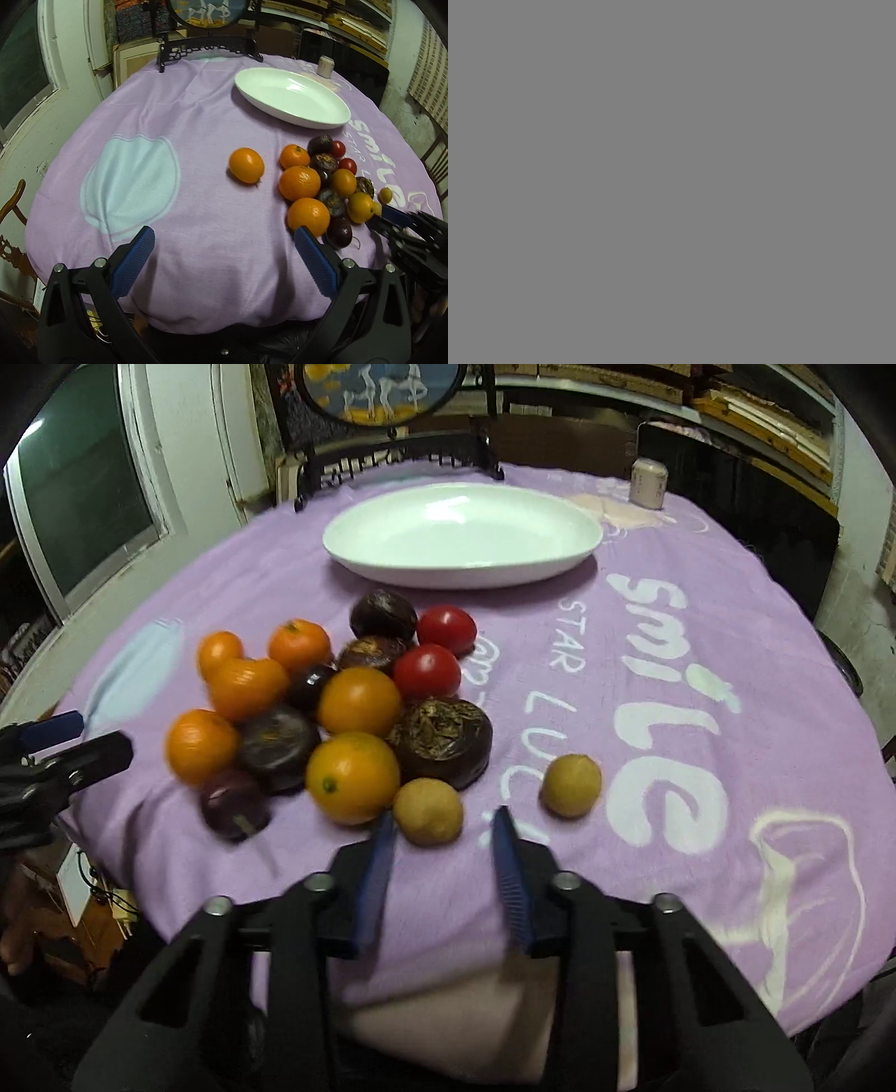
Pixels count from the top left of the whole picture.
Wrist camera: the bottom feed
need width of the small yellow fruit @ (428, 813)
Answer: 25mm
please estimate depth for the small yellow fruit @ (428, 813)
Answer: 115mm
